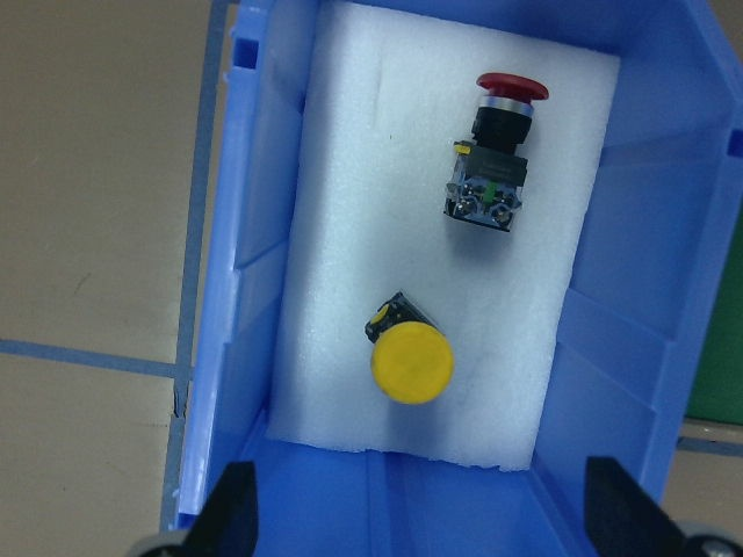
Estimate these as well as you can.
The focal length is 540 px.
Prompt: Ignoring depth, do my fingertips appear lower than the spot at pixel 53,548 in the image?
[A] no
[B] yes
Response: [A]

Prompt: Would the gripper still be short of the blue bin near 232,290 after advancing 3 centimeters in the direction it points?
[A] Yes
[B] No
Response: [A]

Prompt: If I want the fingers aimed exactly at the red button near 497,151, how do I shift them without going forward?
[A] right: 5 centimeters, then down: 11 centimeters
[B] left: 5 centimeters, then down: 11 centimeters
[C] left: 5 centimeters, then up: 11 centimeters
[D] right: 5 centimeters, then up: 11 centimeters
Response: [D]

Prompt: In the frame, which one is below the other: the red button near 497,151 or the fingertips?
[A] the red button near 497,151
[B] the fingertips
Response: [B]

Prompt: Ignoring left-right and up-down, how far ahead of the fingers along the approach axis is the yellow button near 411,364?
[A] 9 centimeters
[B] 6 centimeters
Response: [A]

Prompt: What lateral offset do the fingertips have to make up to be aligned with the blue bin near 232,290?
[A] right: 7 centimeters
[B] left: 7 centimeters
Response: [B]

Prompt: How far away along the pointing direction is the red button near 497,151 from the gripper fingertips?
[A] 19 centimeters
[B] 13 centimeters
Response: [B]

